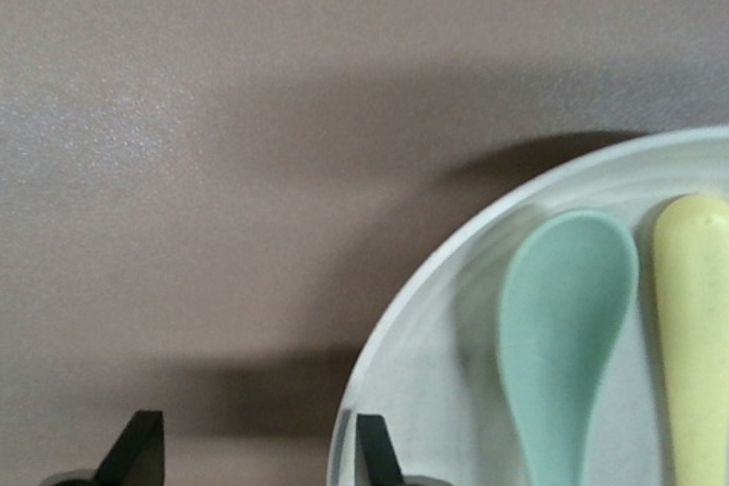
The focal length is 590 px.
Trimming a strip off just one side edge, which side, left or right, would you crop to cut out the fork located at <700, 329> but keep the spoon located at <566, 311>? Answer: Right
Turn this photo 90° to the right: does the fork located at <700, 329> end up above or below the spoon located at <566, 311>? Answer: Below
